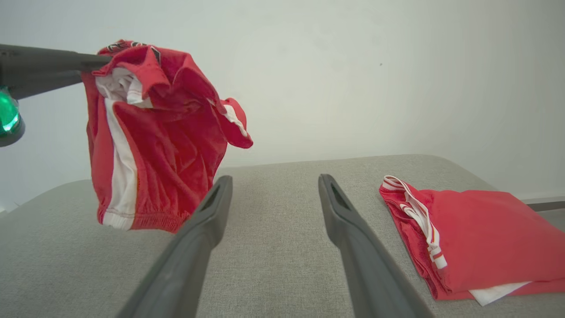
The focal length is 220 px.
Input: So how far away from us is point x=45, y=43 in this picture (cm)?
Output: About 58.0 cm from the camera.
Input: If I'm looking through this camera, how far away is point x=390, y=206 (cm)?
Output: Maybe 31.1 cm.
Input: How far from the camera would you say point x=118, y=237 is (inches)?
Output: Close to 12.7 in.
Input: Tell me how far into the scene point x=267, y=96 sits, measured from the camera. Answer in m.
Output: 0.614 m, roughly.
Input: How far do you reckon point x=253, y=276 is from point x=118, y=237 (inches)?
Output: Around 9.1 in, point to point.
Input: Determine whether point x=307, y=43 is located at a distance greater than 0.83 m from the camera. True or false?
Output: False.
